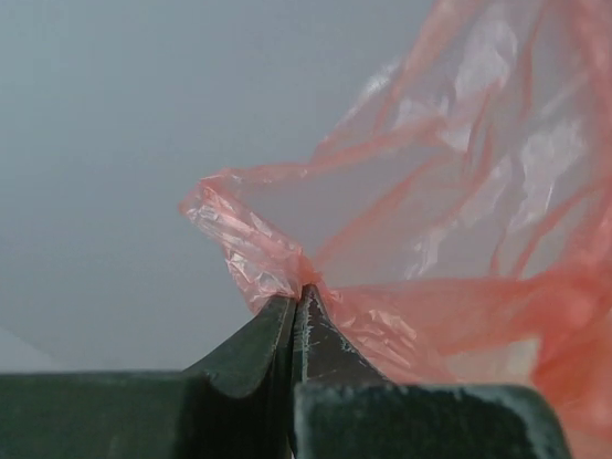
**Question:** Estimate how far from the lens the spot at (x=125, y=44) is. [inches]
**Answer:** 15.6in

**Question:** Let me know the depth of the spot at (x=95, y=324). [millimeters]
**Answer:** 535mm

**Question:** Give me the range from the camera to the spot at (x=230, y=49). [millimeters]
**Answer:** 397mm

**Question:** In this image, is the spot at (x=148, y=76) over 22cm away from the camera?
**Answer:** Yep

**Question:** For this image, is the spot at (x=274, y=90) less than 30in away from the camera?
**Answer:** Yep

